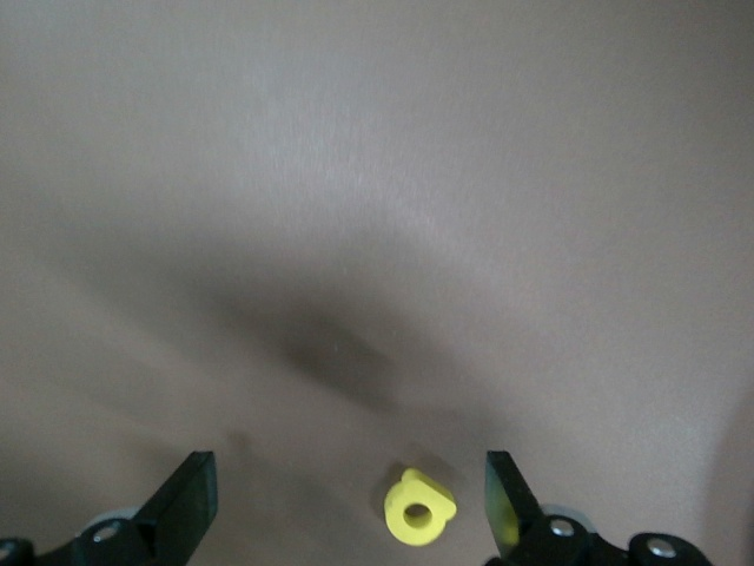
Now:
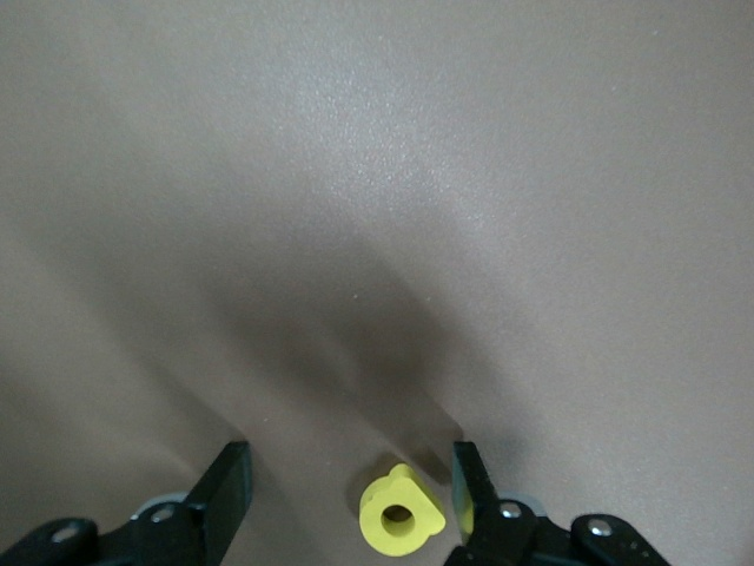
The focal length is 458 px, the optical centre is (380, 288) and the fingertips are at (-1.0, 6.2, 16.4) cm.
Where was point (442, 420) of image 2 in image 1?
[443, 421]
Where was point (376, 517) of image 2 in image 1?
[399, 516]
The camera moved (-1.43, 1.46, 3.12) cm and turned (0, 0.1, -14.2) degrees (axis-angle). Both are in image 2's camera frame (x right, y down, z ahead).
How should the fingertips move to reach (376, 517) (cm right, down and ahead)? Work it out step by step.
Match in image 1: (399, 516)
Lens distortion: small
With the camera's turn undone = (399, 516) rotated by (0, -0.1, 14.2) degrees = (342, 514)
Disparity in x = 342 - 376 = -34 px
Pixels from centre = 342 - 380 = -38 px
Depth = (focal length * move right - pixels from centre * move ahead) / disparity = (458 * (-1.43) - (-38) * 3.12) / (-34) = (-654.94 - (-118.56)) / (-34) = -536.38 / (-34) = 15.8 cm
Right of the camera = (x - centre x) * depth / focal length = (376 - 380) * 15.8 / 458 = -0.1 cm
Down from the camera = (y - centre y) * depth / focal length = (517 - 288) * 15.8 / 458 = 7.9 cm
From the fingertips = (right, down, depth) - fingertips = (-0.1, 7.9, 15.8) - (-1.0, 6.2, 16.4) = (0.9, 1.7, -0.6) cm
Is that point where the fingertips would close? maybe
